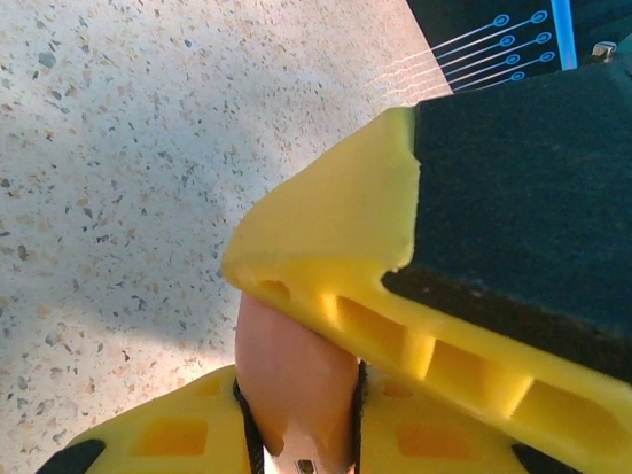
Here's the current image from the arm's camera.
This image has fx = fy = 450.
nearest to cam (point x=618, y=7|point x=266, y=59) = point x=266, y=59
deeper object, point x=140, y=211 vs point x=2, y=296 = point x=140, y=211
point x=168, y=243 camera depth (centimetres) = 14.4
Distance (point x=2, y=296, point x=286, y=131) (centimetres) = 15.2
